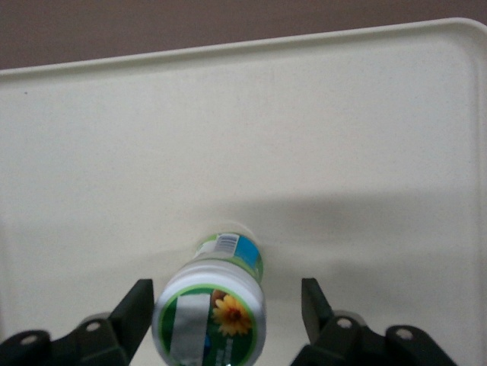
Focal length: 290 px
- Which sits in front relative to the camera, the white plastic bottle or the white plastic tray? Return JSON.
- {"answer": "white plastic bottle"}
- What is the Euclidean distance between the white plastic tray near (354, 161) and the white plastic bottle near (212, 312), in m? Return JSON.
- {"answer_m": 0.141}
